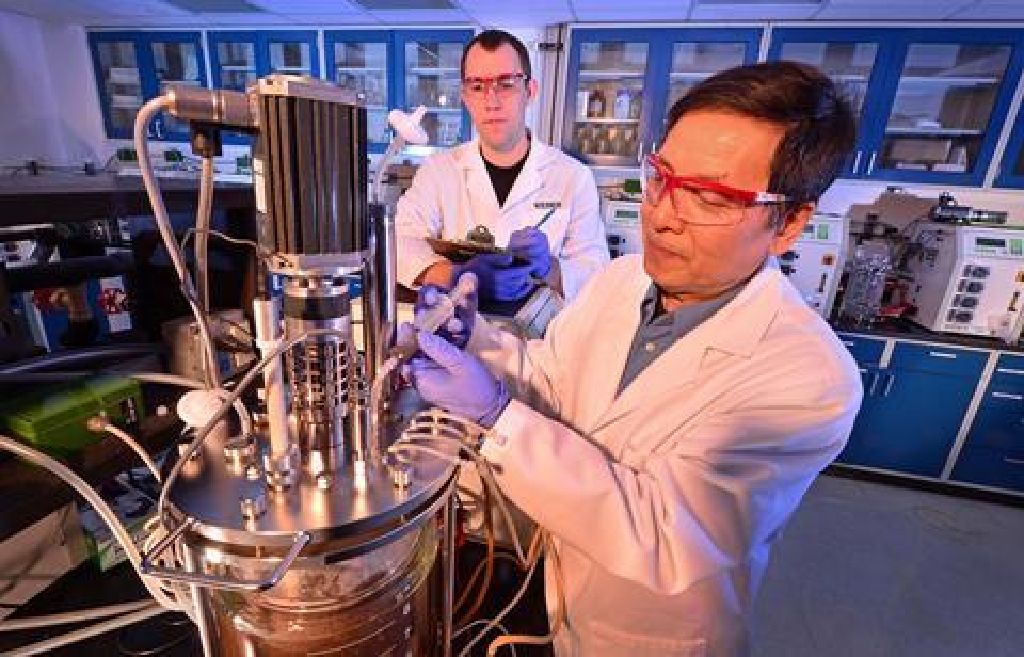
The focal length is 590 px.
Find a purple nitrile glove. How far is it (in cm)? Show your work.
Position in the image: (455, 380)
Edges: (406, 329), (500, 414)
Apparent size = √((500 − 406)² + (414 − 329)²) = 127 px
Real size ≈ 13.5 cm
Distance from the camera = focal length × real size ÷ apparent size = 590 × 13.5 ÷ 127 = 62.7 cm
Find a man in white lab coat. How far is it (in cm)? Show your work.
Position in the image: (502, 190)
Edges: (487, 30), (513, 299)
Apparent size = √((513 − 487)² + (299 − 30)²) = 270 px
Real size ≈ 72.8 cm
Distance from the camera = focal length × real size ÷ apparent size = 590 × 72.8 ÷ 270 = 159.1 cm
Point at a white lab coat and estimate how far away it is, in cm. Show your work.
Position in the image: (525, 205)
Edges: (397, 205), (600, 214)
Apparent size = √((600 − 397)² + (214 − 205)²) = 203 px
Real size ≈ 55.2 cm
Distance from the camera = focal length × real size ÷ apparent size = 590 × 55.2 ÷ 203 = 160.4 cm
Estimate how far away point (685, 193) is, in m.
0.704
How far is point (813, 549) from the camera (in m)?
1.923
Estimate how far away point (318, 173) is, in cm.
44.3
